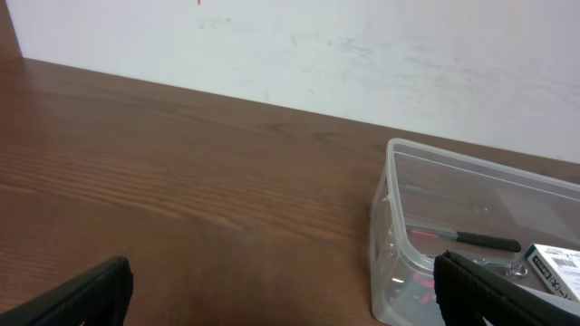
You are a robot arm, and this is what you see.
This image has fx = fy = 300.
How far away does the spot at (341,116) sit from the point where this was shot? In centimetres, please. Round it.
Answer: About 62 cm from the camera.
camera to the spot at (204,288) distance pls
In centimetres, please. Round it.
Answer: It's roughly 26 cm from the lens.
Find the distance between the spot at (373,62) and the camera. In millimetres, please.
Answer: About 557 mm from the camera.
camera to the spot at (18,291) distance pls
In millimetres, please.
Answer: Maybe 227 mm.
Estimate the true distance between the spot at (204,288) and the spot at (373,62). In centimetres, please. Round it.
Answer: Roughly 49 cm in a straight line.
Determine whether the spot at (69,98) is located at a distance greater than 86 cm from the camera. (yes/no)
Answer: no
